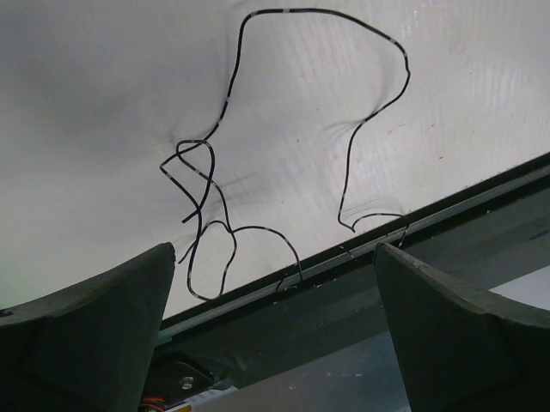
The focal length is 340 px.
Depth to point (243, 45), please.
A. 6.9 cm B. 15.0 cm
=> B
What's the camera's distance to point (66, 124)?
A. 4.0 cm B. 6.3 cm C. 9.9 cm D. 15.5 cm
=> D
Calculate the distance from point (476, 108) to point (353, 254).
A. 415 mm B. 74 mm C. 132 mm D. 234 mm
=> C
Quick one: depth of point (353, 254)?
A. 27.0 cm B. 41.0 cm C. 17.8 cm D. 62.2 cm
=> A
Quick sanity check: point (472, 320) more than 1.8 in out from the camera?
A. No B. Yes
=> B
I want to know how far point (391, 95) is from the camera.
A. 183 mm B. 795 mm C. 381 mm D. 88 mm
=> A
